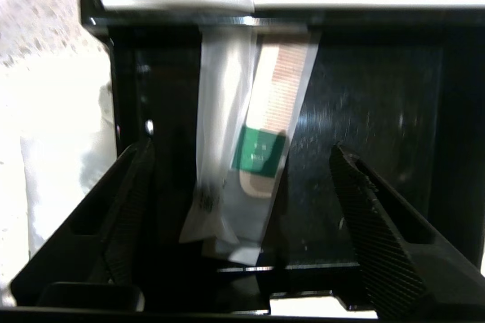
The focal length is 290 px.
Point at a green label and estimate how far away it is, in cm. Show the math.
Location: (261, 144)
Edges: (237, 145), (280, 157)
Size in pixels = √((280 - 237)² + (157 - 145)²) = 45 px
True size ≈ 3.0 cm
Distance = focal length · true size / size in pixels = 290 · 3.0 / 45 = 19.3 cm
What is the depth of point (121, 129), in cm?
16.8
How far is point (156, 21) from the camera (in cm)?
13.9
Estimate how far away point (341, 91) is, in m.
0.187
